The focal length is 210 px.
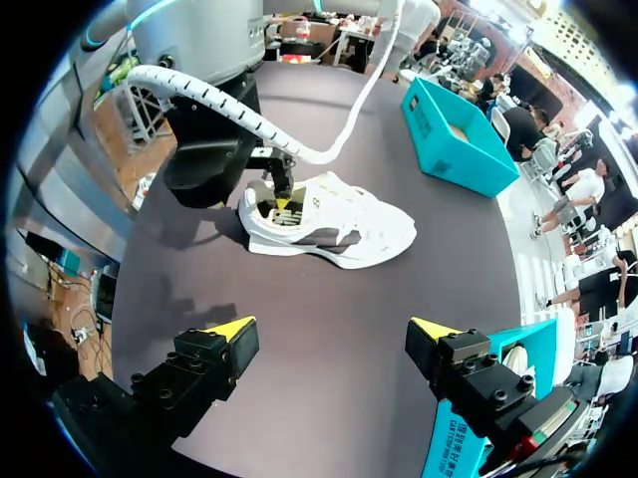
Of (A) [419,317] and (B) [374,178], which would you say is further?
(B) [374,178]

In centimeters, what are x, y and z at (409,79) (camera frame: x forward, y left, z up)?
(168.3, -84.4, 185.1)

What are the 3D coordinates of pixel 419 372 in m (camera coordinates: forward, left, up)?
(0.301, -0.153, -0.229)

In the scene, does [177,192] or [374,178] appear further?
[374,178]

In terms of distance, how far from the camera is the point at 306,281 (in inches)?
12.89

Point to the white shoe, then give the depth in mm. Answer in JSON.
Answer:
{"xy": [329, 224], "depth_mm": 274}

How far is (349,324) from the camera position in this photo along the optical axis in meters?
0.315

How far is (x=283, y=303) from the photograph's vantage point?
0.307 metres

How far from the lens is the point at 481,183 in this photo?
0.475 metres

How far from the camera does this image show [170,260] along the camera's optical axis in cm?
28.7

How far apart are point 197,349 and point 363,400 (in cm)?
31.4

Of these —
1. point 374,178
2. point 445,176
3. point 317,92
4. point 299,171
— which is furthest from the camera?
point 317,92

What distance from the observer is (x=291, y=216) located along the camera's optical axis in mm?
318

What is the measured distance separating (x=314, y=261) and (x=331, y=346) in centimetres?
13.9

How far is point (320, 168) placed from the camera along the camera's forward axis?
1.370 feet

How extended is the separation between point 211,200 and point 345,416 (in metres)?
0.349

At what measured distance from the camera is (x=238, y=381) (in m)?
0.245

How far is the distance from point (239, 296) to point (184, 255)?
0.127m
